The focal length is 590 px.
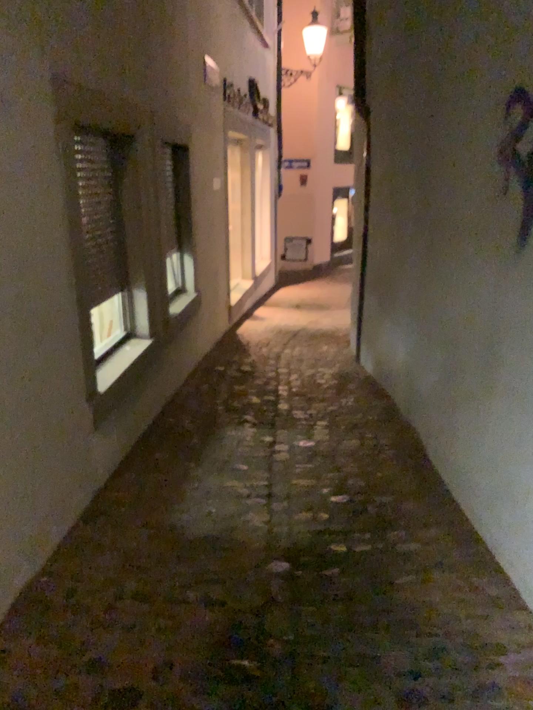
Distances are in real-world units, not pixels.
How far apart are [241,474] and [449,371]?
3.78 feet

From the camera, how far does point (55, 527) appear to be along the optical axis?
2250mm

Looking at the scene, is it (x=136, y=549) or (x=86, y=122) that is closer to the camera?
(x=136, y=549)

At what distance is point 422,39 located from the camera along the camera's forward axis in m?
3.27

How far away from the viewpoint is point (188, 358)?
4.75 meters

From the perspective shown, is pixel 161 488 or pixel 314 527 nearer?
pixel 314 527

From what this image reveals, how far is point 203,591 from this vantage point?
2.07m

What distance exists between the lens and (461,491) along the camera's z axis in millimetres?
2631

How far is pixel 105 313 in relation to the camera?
10.2 ft

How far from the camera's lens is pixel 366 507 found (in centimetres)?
262

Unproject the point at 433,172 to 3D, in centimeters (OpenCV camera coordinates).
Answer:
(89, -94, 316)

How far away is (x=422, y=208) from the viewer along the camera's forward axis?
3.39 metres

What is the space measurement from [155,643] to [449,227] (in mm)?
2240

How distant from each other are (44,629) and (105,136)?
225 cm

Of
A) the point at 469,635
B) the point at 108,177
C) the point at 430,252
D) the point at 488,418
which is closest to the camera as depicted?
the point at 469,635

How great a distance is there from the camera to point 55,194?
7.23 ft

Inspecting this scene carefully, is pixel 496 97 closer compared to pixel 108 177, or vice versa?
pixel 496 97

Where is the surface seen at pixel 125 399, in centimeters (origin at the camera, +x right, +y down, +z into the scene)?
(-74, 27, 311)

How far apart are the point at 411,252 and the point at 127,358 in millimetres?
1827

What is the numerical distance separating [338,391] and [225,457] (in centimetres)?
139

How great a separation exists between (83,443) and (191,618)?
3.04 feet

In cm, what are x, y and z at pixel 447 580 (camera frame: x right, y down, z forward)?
(64, 82, 209)

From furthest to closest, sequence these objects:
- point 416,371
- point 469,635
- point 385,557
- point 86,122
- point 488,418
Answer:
point 416,371
point 86,122
point 488,418
point 385,557
point 469,635
